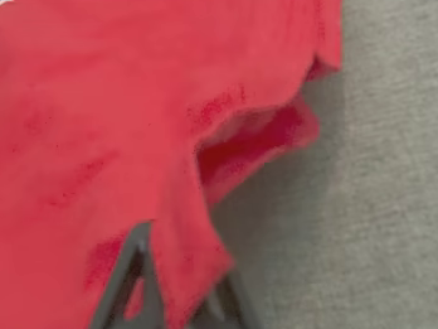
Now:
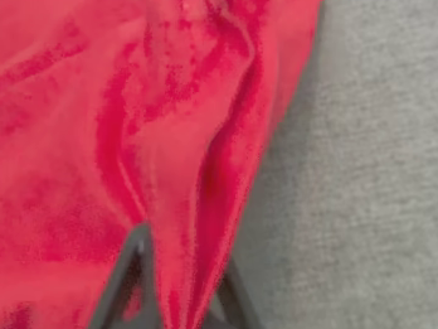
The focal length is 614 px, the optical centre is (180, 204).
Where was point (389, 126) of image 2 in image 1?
[362, 70]
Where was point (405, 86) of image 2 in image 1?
[374, 39]
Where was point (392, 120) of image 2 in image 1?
[364, 65]
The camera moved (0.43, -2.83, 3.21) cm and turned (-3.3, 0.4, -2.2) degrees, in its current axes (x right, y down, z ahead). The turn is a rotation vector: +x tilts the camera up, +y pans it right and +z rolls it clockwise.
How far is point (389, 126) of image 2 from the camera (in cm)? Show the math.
In image 1: (362, 70)
Lens distortion: small
With the camera's turn undone = (362, 70) rotated by (3.3, -0.4, 2.2) degrees = (366, 40)
Disparity in y = 40 − 126 = -86 px
Pixels from centre = 40 − 204 = -164 px
Depth = (focal length × move down − pixels from centre × move ahead) ÷ disparity = (614 × (-2.83) − (-164) × 3.21) ÷ (-86) = (-1737.62 − (-526.44)) ÷ (-86) = -1211.18 ÷ (-86) = 14.1 cm
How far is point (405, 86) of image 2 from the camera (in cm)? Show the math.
In image 1: (374, 39)
Lens distortion: small
With the camera's turn undone = (374, 39) rotated by (3.3, -0.4, 2.2) degrees = (380, 9)
Disparity in y = 9 − 86 = -77 px
Pixels from centre = 9 − 204 = -195 px
Depth = (focal length × move down − pixels from centre × move ahead) ÷ disparity = (614 × (-2.83) − (-195) × 3.21) ÷ (-77) = (-1737.62 − (-625.95)) ÷ (-77) = -1111.67 ÷ (-77) = 14.4 cm
